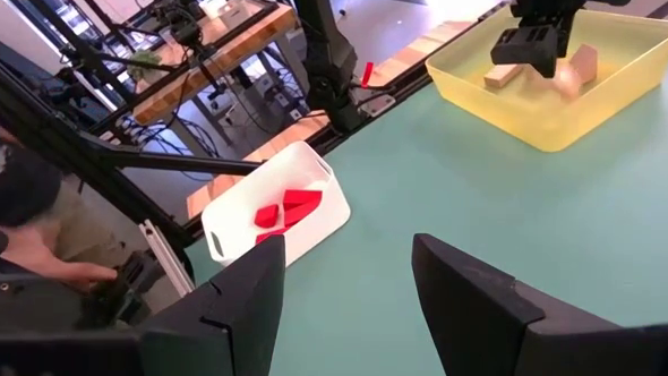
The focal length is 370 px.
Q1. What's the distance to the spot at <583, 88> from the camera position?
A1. About 50.1 cm.

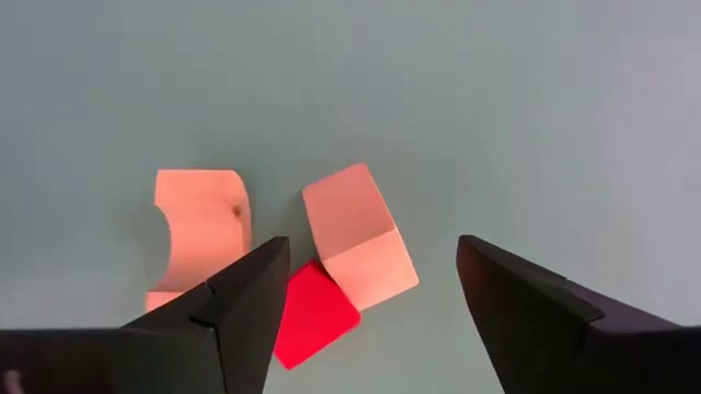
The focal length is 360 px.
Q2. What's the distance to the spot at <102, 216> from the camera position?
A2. About 16.0 cm.

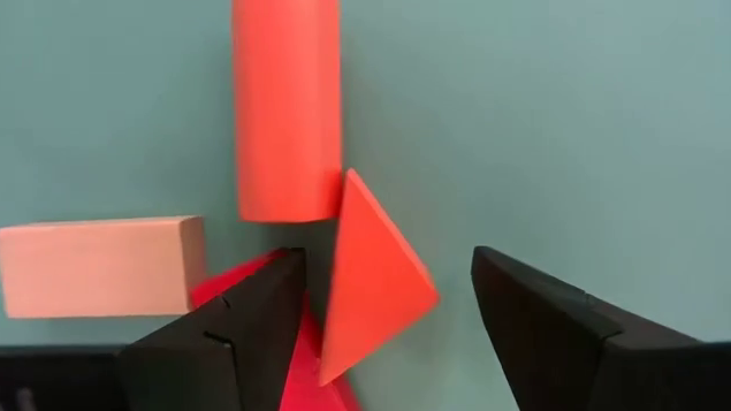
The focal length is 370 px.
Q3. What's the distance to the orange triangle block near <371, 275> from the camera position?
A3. About 10.1 cm.

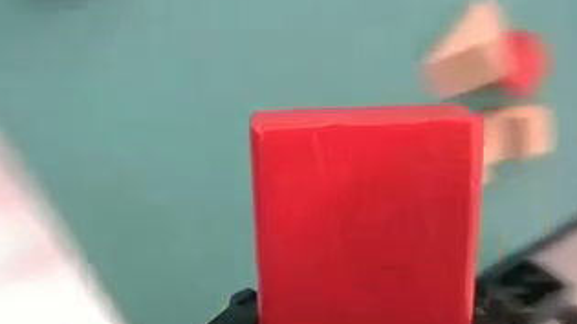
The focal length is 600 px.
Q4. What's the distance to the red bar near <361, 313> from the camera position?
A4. About 7.9 cm.

